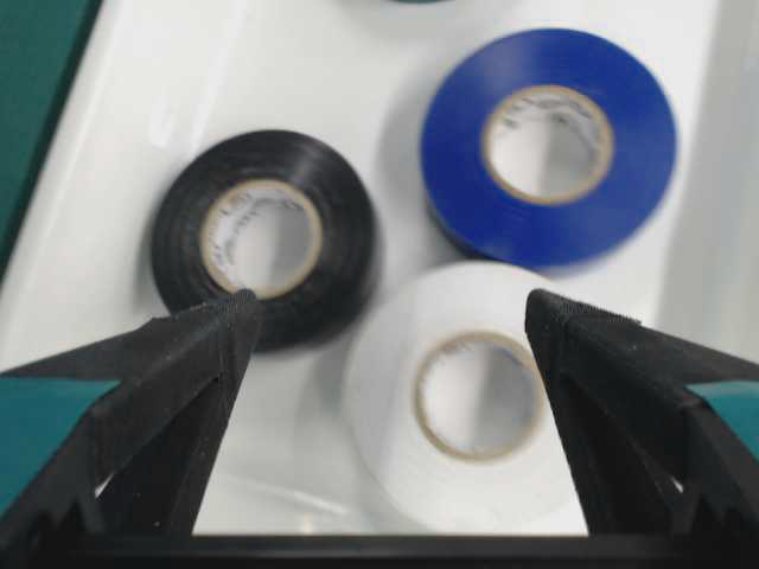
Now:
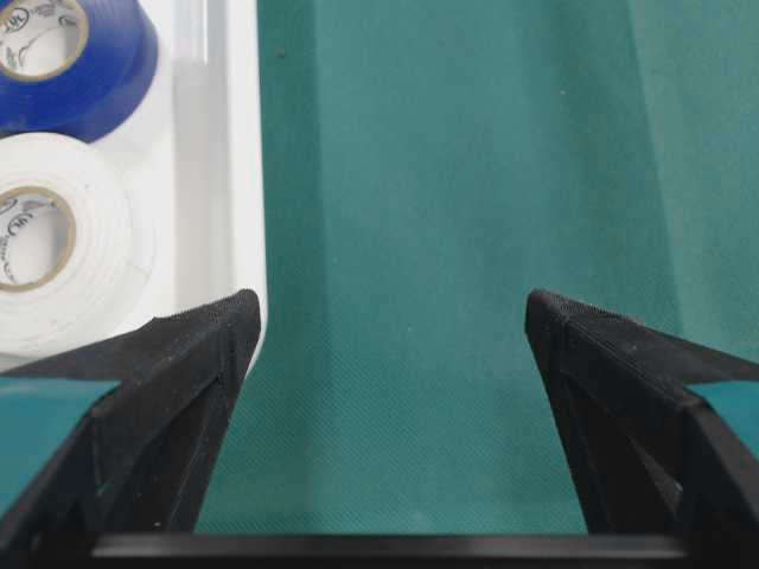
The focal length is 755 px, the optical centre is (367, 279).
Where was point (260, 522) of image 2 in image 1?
out of view
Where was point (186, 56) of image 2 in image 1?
[696, 207]
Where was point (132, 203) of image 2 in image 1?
hidden
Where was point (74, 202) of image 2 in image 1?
hidden
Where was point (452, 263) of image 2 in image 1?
out of view
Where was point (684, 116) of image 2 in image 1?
out of view
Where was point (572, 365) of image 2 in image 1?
on the gripper
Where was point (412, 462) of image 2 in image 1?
out of view
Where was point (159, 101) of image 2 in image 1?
[651, 254]
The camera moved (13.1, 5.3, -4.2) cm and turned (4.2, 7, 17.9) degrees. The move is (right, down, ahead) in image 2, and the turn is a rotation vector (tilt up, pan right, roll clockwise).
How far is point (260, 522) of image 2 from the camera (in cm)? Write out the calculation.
Match in image 1: out of view, so can't triangulate
Depth ≈ 23.9 cm
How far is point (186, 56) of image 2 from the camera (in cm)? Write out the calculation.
Match in image 1: (696, 207)
Lens distortion: small
Without the rotation = (696, 207) rotated by (-4.2, -7, -17.9) degrees = (563, 185)
Shift in x = 563 - 186 = 377 px
Pixels from centre = 563 - 367 = 196 px
Depth = (focal length · move right - pixels from centre · move ahead) / shift = (755 · 13.1 - 196 · (-4.2)) / 377 = (9890.5 - (-823.2)) / 377 = 10713.7 / 377 = 28.4 cm
